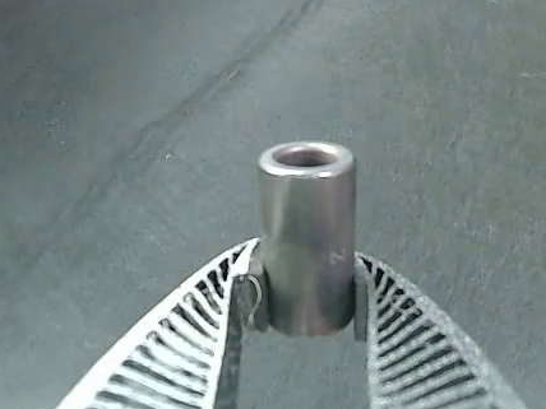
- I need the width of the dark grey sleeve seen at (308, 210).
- Somewhere near 19 mm.
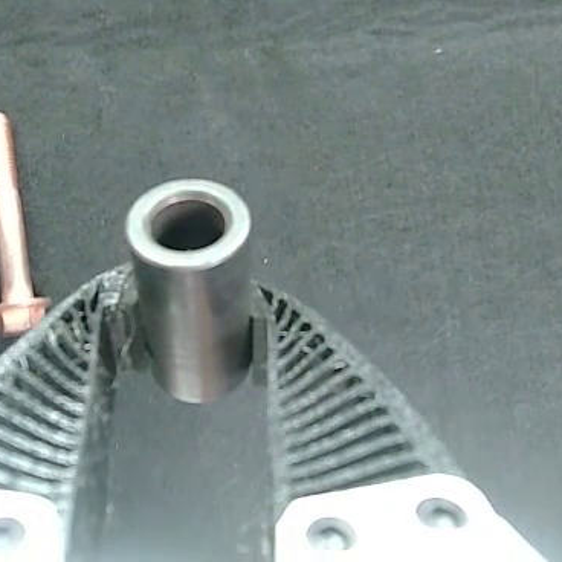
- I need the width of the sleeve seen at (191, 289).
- Somewhere near 18 mm.
